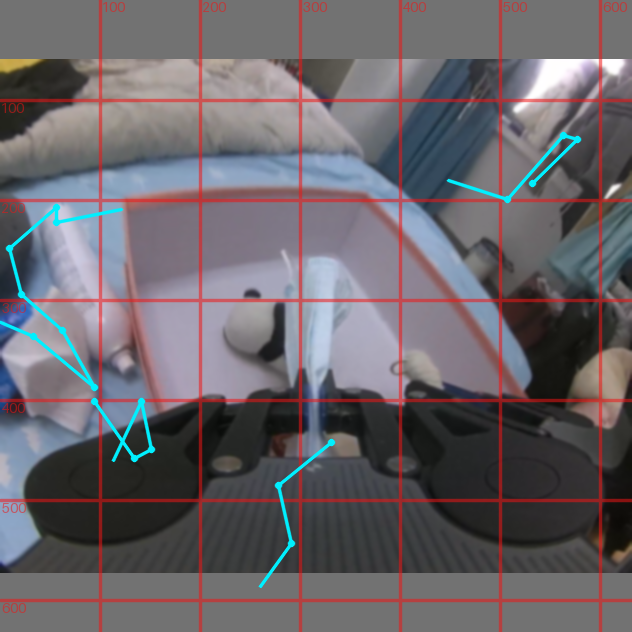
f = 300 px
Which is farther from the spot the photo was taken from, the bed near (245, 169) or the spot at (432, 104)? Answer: The spot at (432, 104), it's more distant.
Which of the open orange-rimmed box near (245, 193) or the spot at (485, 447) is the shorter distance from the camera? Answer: The spot at (485, 447), by the look of it.
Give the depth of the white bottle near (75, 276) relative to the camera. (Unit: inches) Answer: 8.3 in.
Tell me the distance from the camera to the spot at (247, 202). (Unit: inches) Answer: I'd say 11.3 in.
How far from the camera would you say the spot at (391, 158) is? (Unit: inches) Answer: It's about 82.6 in away.
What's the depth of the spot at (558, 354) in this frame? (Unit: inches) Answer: Looks like 43.0 in.
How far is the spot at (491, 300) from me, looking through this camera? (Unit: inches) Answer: 24.1 in from the camera.
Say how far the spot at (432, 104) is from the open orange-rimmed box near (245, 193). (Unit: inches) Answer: Somewhere around 86.4 in.
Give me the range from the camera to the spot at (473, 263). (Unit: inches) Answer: 71.1 in, roughly.
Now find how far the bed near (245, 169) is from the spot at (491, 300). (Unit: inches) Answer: It comes to 23.8 in.
